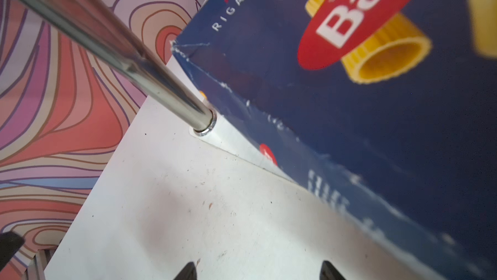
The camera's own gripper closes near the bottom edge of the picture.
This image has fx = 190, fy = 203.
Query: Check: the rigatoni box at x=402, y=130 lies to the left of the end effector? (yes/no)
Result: No
